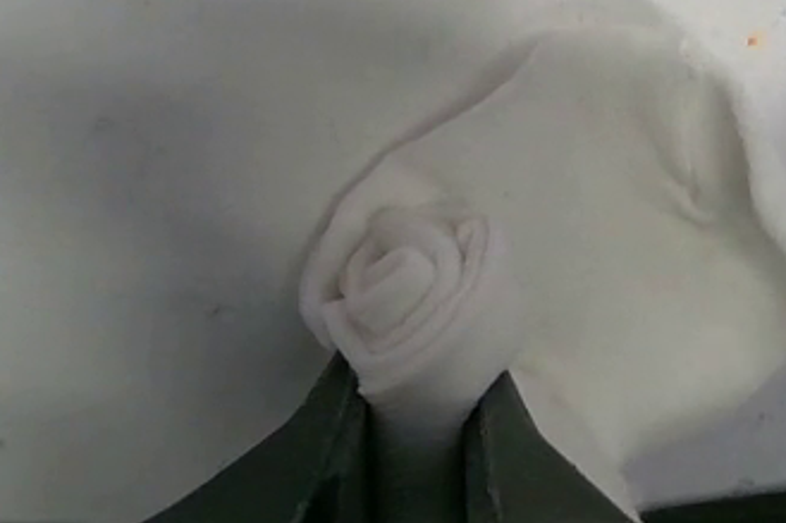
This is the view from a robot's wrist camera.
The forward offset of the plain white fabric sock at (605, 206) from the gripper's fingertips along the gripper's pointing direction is 2.9 centimetres.
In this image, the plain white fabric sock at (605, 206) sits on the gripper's right.
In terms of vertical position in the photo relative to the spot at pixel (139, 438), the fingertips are further up.
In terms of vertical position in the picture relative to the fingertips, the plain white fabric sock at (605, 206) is further up.
